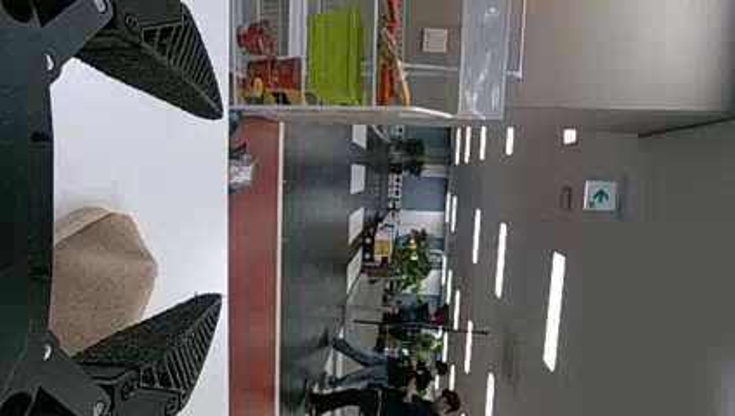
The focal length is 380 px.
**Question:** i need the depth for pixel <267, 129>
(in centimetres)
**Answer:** Approx. 284.3 cm

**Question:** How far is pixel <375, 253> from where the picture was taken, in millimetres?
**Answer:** Approx. 8786 mm

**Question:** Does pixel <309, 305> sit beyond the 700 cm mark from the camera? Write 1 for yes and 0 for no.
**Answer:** 0

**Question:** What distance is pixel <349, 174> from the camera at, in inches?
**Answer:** Approx. 254.5 in

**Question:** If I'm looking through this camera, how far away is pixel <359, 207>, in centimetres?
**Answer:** Approx. 769.9 cm

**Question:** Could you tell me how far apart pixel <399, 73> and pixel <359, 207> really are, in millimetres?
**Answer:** Approx. 6333 mm

